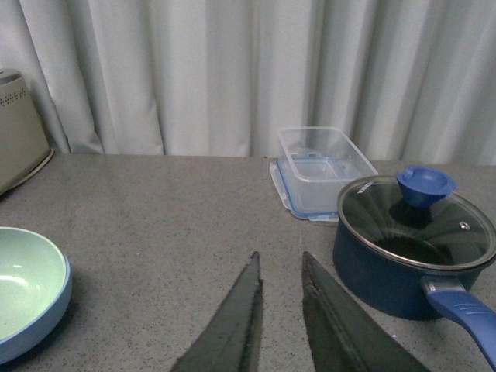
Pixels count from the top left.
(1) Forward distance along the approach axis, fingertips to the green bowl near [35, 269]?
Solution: 0.194 metres.
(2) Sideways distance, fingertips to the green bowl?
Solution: Left by 0.266 metres.
